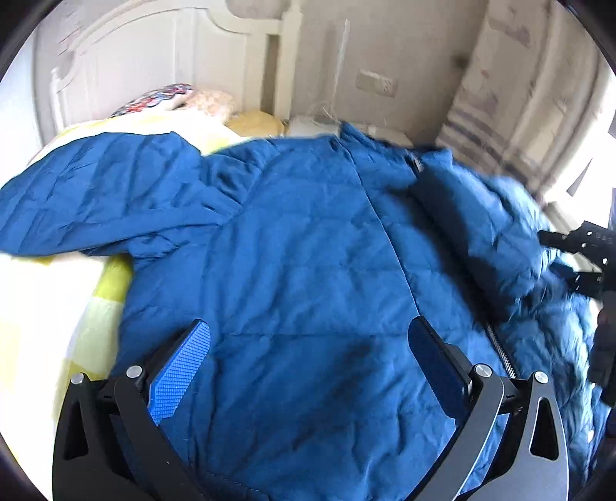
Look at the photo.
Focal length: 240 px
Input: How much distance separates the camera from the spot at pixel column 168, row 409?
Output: 0.061m
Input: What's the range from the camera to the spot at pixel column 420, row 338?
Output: 0.096m
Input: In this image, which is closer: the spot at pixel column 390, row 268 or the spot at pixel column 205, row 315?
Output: the spot at pixel column 205, row 315
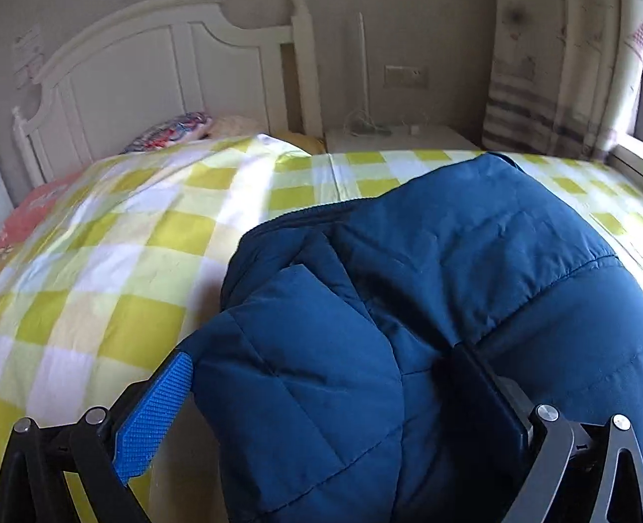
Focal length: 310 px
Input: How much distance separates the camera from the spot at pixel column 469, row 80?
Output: 0.952m
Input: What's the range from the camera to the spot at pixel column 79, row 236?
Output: 0.244m
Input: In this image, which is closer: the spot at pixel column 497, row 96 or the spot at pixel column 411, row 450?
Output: the spot at pixel column 411, row 450
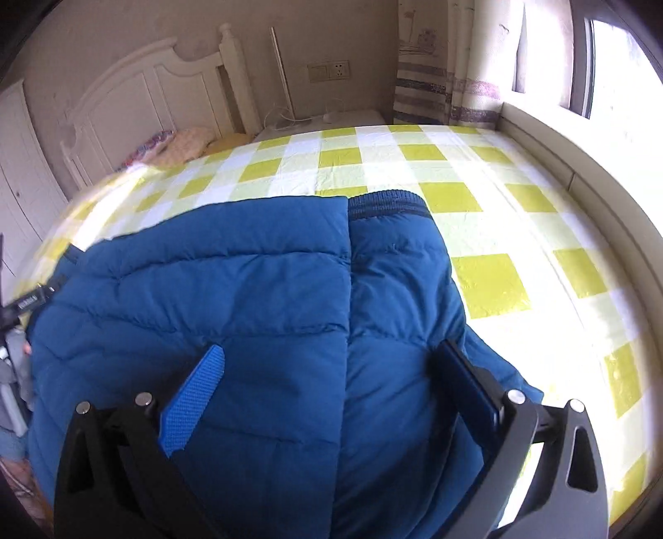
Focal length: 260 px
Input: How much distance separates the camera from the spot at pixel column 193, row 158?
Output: 0.820m
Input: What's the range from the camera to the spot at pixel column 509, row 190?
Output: 0.227m
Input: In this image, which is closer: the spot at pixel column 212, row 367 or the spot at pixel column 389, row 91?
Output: the spot at pixel column 212, row 367
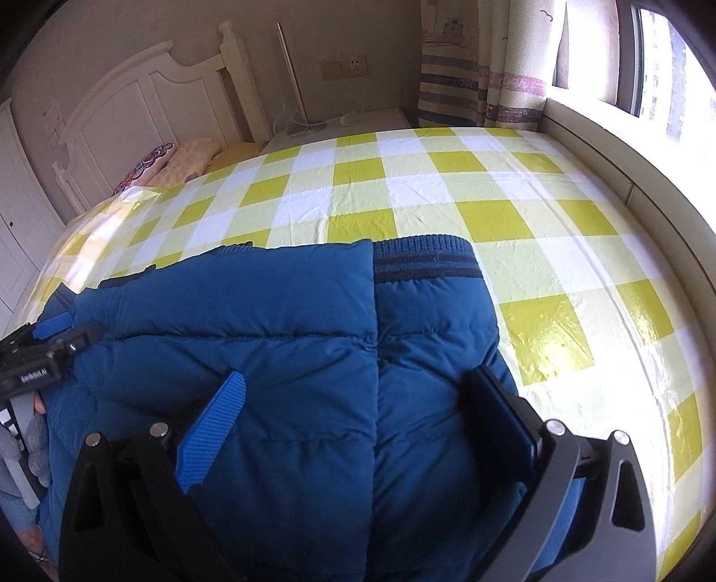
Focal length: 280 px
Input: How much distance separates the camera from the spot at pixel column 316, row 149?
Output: 0.348m
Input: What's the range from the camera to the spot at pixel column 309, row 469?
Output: 0.087m
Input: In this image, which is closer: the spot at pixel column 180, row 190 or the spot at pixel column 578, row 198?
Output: the spot at pixel column 578, row 198
